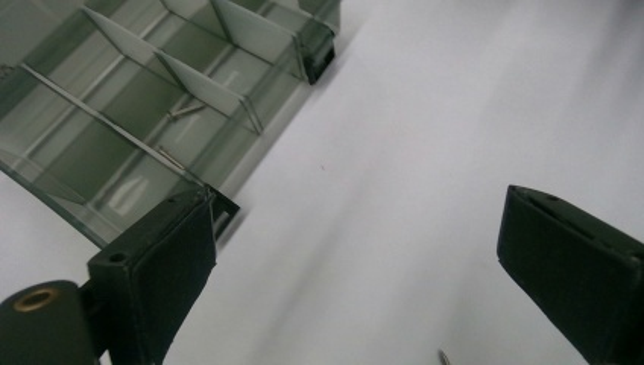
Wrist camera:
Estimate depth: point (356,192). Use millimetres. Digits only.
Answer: 191
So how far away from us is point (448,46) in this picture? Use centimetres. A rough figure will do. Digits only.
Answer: 22
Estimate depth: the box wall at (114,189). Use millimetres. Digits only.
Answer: 199
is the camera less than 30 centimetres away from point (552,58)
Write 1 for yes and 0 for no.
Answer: 1
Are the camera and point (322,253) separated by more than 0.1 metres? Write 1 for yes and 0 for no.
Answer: 1
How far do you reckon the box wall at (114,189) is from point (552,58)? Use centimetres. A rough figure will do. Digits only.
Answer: 29
